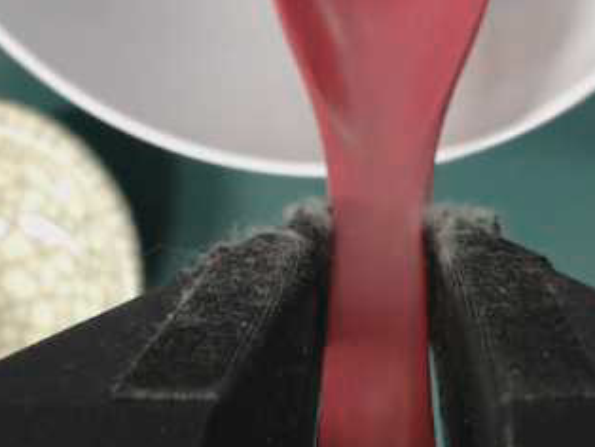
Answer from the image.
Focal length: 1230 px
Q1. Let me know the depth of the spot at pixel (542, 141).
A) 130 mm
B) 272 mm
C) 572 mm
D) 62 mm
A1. B) 272 mm

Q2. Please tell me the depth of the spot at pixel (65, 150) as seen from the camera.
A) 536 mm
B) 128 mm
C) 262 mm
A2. C) 262 mm

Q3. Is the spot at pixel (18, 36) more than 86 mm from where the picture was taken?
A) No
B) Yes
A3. B) Yes

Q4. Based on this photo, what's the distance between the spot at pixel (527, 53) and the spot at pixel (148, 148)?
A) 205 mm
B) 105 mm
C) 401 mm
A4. B) 105 mm

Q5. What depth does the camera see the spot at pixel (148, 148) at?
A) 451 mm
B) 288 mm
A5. B) 288 mm

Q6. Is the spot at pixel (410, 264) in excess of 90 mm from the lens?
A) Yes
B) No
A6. A) Yes

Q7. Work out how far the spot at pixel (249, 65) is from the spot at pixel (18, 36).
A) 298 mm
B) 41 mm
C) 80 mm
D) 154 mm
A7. B) 41 mm

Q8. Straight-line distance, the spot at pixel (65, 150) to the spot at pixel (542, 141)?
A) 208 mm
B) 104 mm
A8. B) 104 mm

